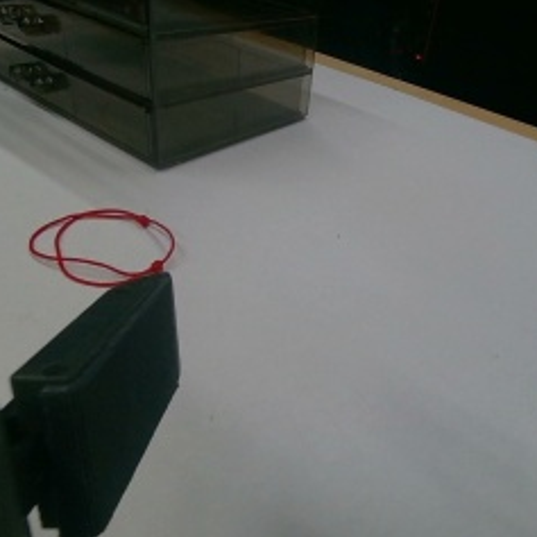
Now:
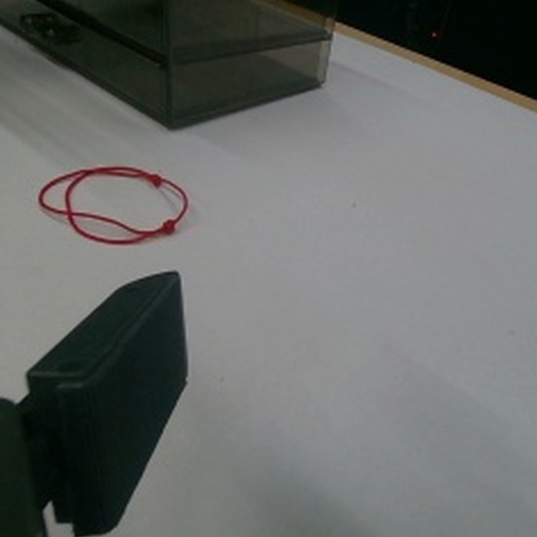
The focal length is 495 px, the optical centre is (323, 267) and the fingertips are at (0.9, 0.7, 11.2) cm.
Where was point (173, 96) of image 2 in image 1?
[159, 137]
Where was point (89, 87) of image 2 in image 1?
[78, 132]
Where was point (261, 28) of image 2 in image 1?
[243, 66]
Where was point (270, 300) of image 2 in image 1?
[259, 332]
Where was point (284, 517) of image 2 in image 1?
out of view
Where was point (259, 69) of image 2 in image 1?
[242, 105]
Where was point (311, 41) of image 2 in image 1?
[292, 77]
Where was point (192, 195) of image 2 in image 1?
[179, 235]
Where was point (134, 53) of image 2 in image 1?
[120, 98]
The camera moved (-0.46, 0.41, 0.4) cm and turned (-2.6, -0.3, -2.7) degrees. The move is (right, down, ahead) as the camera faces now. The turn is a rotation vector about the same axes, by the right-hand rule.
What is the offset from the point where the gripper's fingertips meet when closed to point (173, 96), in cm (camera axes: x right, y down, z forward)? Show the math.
Same point in image 1: (159, 137)
Lens distortion: small
With the camera's turn undone = (159, 137) rotated by (2.6, 0.3, 2.7) degrees = (167, 105)
Shift in y = 105 − 96 = 9 px, too small to triangulate
Estimated depth ≈ 25.6 cm
Right of the camera = (x − centre x) × depth ÷ focal length = (173 − 323) × 25.6 ÷ 495 = -7.8 cm
Down from the camera = (y − centre y) × depth ÷ focal length = (96 − 267) × 25.6 ÷ 495 = -8.8 cm
Offset = (right, down, depth) − fingertips = (-7.8, -8.8, 25.6) − (0.9, 0.7, 11.2) = (-8.7, -9.5, 14.4) cm
Between the fingers? no
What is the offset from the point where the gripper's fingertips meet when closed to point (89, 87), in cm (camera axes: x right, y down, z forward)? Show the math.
Same point in image 1: (78, 132)
Lens distortion: small
With the camera's turn undone = (78, 132) rotated by (2.6, 0.3, 2.7) degrees = (85, 96)
Shift in y = 96 − 87 = 9 px, too small to triangulate
Estimated depth ≈ 29.0 cm
Right of the camera ≈ -13.8 cm
Down from the camera ≈ -10.7 cm
Offset = (right, down, depth) − fingertips = (-13.8, -10.7, 29.0) − (0.9, 0.7, 11.2) = (-14.7, -11.4, 17.8) cm
Between the fingers? no
